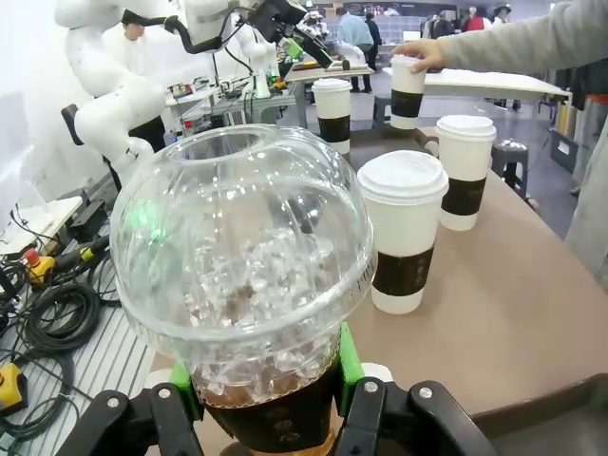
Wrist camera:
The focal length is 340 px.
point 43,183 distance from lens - 2.430 metres
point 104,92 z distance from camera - 0.677 metres
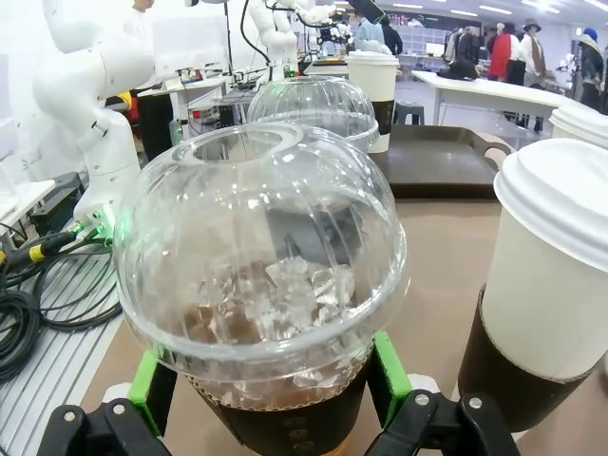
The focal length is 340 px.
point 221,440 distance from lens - 0.185 metres
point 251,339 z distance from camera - 0.091 metres
